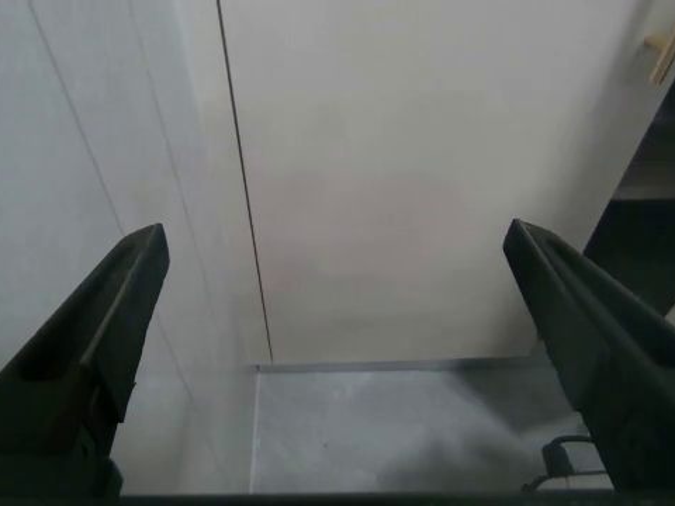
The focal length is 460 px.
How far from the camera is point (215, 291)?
0.45 m

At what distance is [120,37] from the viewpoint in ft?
0.76

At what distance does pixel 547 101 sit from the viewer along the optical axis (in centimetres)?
42.6

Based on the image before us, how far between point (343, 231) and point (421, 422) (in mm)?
375

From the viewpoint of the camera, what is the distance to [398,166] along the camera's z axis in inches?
18.07

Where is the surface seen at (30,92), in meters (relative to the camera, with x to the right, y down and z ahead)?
(-0.109, -0.057, 0.153)

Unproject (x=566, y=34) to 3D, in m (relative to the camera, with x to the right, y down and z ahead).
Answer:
(0.185, -0.178, 0.384)

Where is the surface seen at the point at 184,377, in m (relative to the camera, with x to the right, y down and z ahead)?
(-0.117, 0.095, 0.339)

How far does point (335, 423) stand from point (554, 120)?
51.0 cm

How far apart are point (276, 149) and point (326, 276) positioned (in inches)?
7.35

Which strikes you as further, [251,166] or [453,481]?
[453,481]

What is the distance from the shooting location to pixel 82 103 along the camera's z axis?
0.19 metres

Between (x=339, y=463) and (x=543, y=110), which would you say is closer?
(x=543, y=110)

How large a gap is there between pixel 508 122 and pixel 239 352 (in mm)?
408

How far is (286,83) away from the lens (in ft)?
1.27

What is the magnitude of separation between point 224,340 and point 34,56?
37.9 centimetres

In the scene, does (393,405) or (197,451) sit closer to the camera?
(197,451)

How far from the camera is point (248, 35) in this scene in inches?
14.03

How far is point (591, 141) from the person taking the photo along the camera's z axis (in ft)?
1.51

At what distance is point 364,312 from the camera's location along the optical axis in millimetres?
615

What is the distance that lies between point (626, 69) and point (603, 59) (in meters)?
0.03
